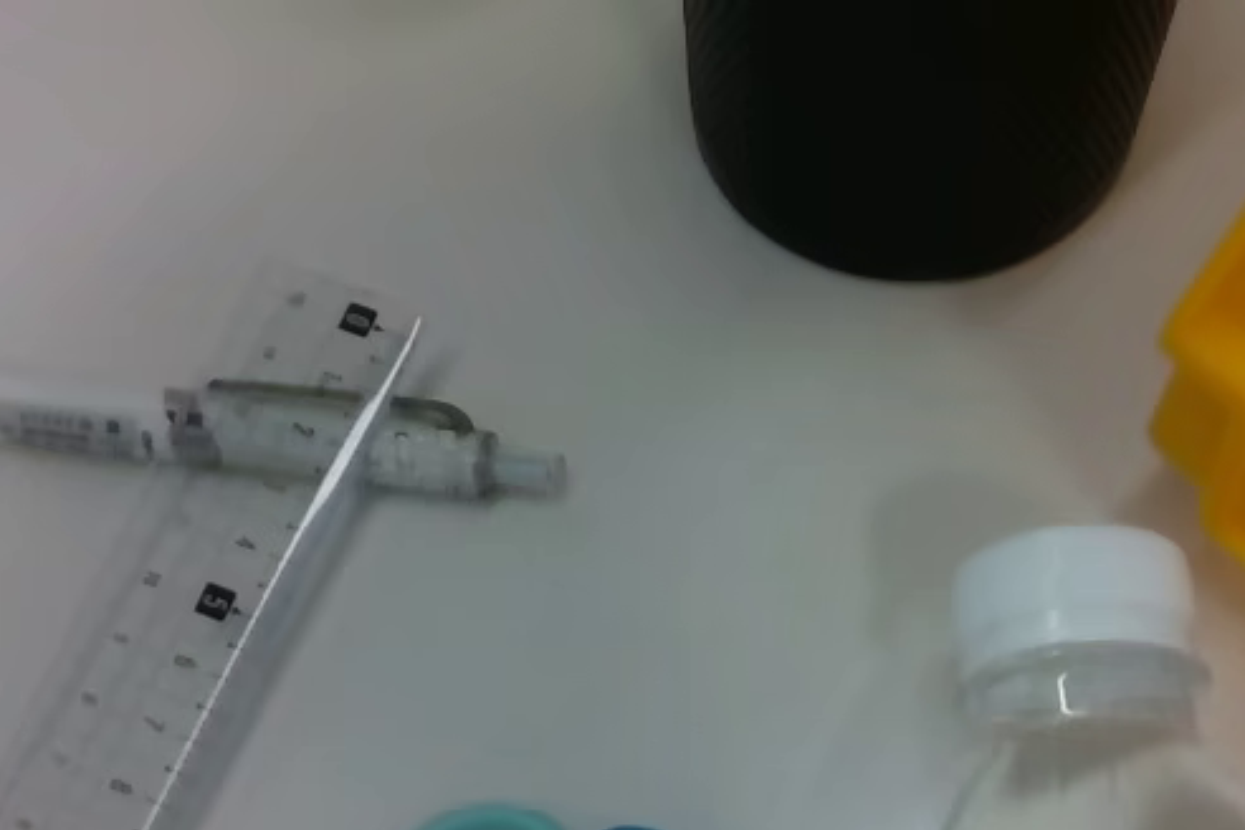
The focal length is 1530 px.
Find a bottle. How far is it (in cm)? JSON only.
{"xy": [897, 137], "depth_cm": 23.2}
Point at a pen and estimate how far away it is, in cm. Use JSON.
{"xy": [251, 428], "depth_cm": 24.7}
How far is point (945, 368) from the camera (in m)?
0.26
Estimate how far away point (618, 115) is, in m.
0.28
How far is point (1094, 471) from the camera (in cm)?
24.9
